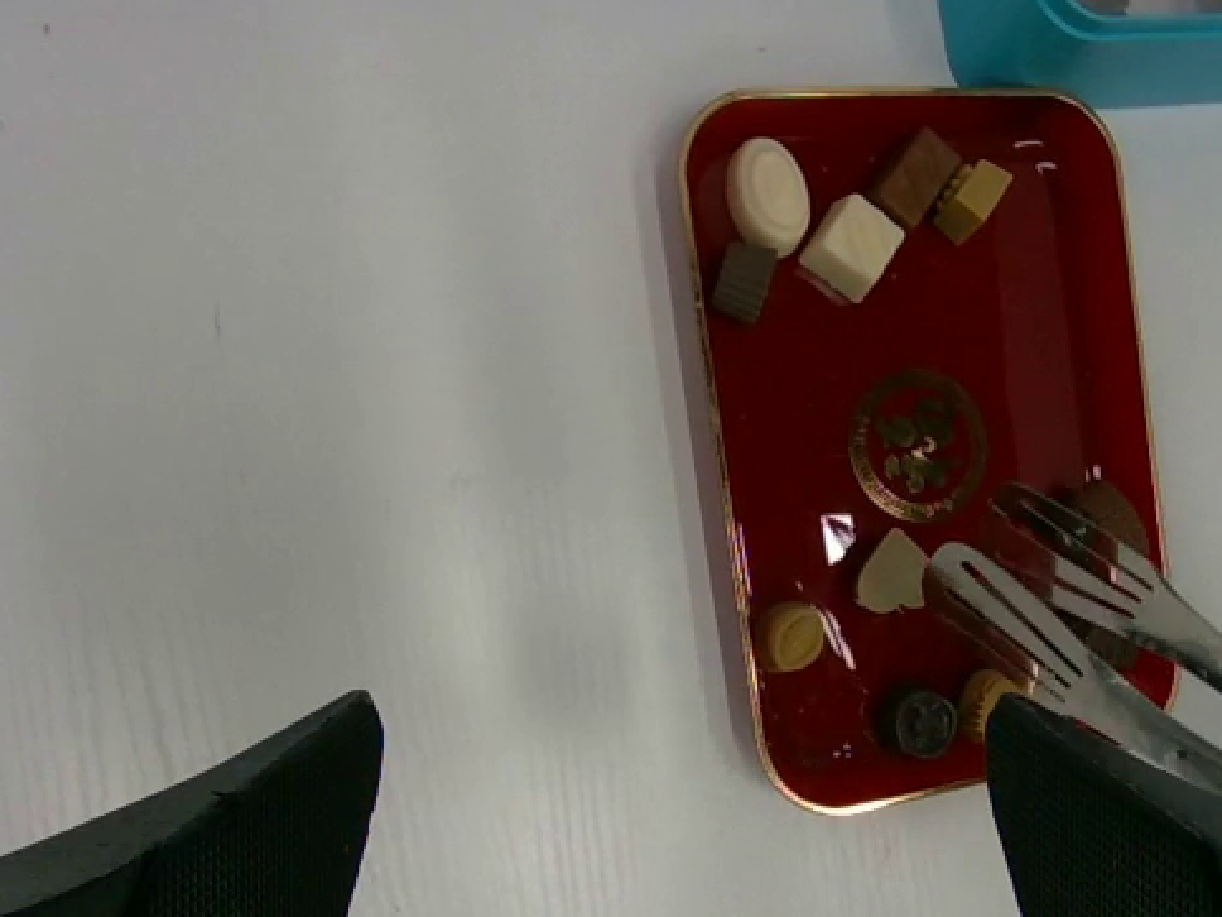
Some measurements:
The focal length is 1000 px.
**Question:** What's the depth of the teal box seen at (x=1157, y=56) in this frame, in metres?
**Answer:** ~0.340 m.

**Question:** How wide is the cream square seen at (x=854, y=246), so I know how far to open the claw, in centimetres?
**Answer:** ~2.7 cm.

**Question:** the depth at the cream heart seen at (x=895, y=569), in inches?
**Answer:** ~13.5 in.

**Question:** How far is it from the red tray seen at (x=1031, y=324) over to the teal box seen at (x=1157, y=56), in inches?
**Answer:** ~3.8 in.

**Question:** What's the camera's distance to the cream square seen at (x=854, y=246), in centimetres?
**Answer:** ~33.2 cm.

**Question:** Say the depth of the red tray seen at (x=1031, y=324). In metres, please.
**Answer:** ~0.369 m.

